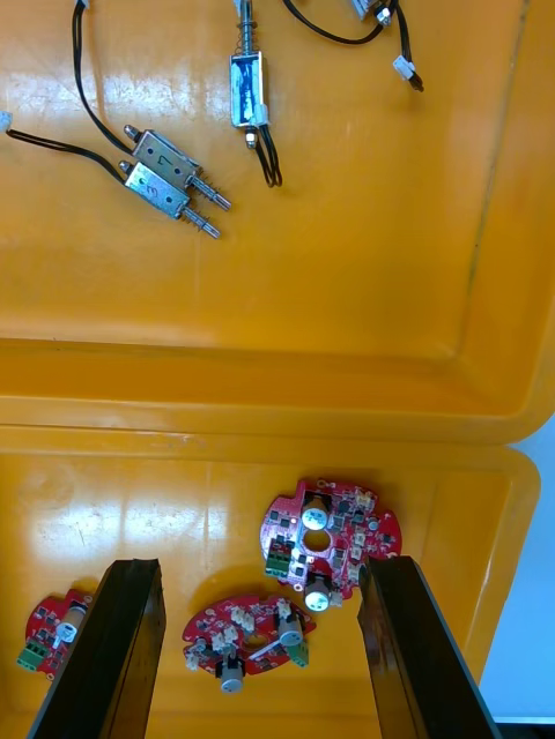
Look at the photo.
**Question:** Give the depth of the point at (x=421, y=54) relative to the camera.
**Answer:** 21.6 centimetres from the camera.

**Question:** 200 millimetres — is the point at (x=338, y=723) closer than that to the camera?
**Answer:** No

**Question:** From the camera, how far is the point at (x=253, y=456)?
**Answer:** 21.3 centimetres from the camera.

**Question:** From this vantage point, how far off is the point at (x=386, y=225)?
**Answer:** It's about 24.2 centimetres away.

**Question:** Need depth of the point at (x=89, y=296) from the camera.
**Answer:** The point at (x=89, y=296) sits about 25.1 centimetres away.

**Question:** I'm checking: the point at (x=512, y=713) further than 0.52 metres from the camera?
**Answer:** No

